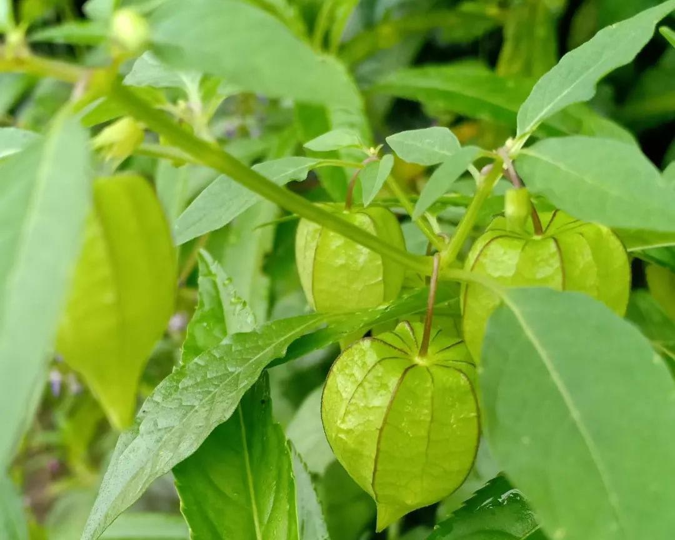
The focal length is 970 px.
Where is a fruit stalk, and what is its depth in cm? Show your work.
Pixel: (430, 307)
Opposite edges: (423, 357), (437, 253)
Apparent size = √((437 - 423)² + (357 - 253)²) = 105 px
Real size ≈ 1.4 cm
Depth = focal length · real size / apparent size = 970 · 1.4 / 105 = 12.9 cm
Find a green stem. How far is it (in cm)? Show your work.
Pixel: (255, 179)
Opposite edges: (110, 95), (429, 273)
Apparent size = √((429 - 110)² + (273 - 95)²) = 365 px
Real size ≈ 4.4 cm
Depth = focal length · real size / apparent size = 970 · 4.4 / 365 = 11.7 cm
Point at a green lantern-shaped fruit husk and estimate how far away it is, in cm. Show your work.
Pixel: (402, 417)
Opposite edges: (402, 324), (404, 514)
Apparent size = √((404 - 402)² + (514 - 324)²) = 190 px
Real size ≈ 2.7 cm
Depth = focal length · real size / apparent size = 970 · 2.7 / 190 = 13.8 cm
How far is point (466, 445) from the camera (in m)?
0.134
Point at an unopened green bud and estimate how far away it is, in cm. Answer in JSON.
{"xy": [119, 138], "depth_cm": 13.1}
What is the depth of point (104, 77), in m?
0.106
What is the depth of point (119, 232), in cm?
11.4
